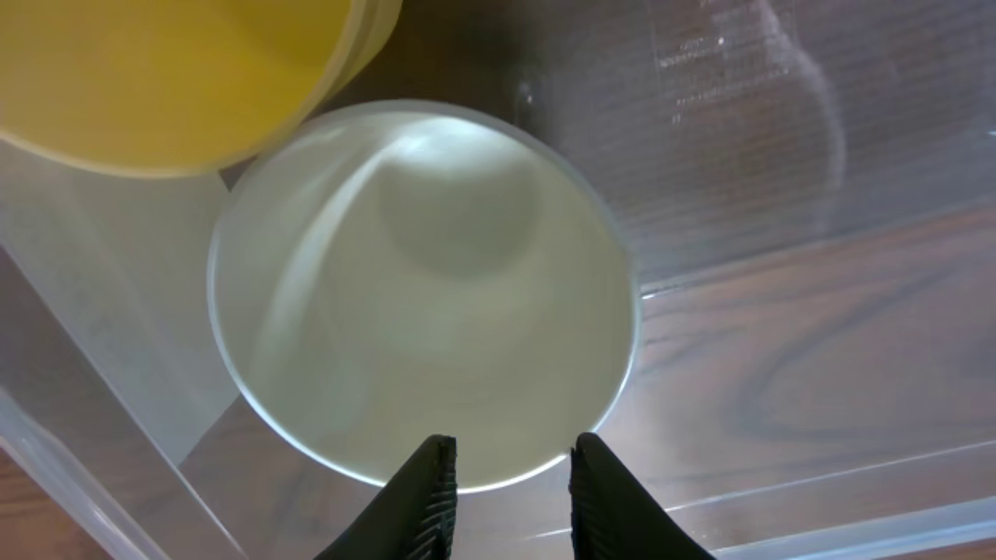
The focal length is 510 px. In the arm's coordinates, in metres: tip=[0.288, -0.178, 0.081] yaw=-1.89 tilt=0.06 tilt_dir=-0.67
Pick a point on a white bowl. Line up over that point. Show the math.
White bowl: pixel (424, 290)
Spot straight below the gripper: (495, 286)
Offset right in the picture ≈ -0.024 m
Offset up in the picture ≈ -0.002 m
Picture right, in the arm's axes = (cos(yaw), sin(yaw)) = (cos(-1.89), sin(-1.89)) = (-0.314, -0.949)
Picture up, in the arm's axes = (-sin(yaw), cos(yaw)) = (0.949, -0.314)
Move = offset right × picture right + offset up × picture up = -0.024 × (-0.314, -0.949) + (-0.002) × (0.949, -0.314) = (0.006, 0.023) m
Goal = tip + move = (0.288, -0.178) + (0.006, 0.023) = (0.294, -0.155) m
Length of the move = √(0.006² + 0.023²) = 0.024 m
Lined up already (within 0.02 m)? 0.024 ≥ 0.02, so no
